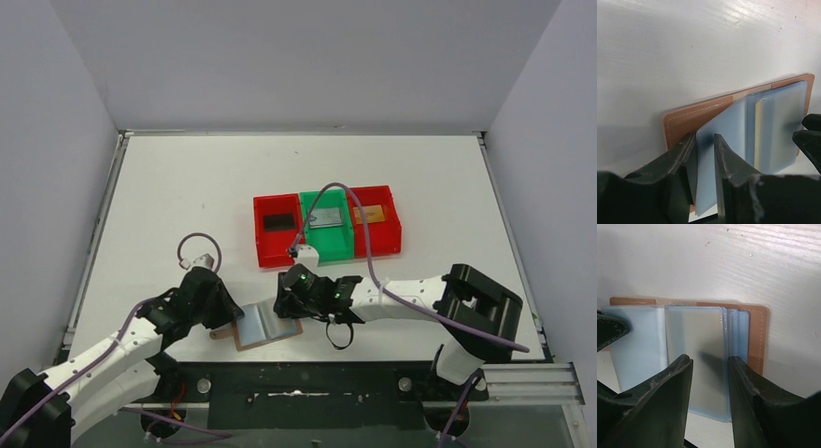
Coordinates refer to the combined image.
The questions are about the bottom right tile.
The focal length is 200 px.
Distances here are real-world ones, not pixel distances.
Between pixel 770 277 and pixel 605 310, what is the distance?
0.157m

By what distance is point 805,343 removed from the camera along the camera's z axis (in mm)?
140

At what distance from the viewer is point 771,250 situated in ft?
0.446

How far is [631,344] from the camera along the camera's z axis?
0.198m

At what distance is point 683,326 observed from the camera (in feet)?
0.566

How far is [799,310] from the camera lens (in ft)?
0.450

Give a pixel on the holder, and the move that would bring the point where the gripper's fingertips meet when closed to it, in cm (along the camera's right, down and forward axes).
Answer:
(758,336), offset (3.8, -1.7, 0.4)

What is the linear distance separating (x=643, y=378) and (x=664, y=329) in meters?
0.060

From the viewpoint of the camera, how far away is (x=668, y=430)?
7.9cm

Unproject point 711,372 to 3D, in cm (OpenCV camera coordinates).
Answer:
(0.2, 3.1, 17.0)

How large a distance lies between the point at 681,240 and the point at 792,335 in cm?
11.5

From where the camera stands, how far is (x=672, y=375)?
100 mm

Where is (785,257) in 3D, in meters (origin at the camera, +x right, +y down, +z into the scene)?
(0.051, -0.053, 0.133)

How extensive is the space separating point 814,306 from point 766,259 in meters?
0.046

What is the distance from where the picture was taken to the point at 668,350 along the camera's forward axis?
18.4 centimetres

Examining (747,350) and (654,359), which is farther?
(654,359)

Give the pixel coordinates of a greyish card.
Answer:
(695, 338)

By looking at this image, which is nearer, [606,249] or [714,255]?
[714,255]

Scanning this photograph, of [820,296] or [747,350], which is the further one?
[747,350]
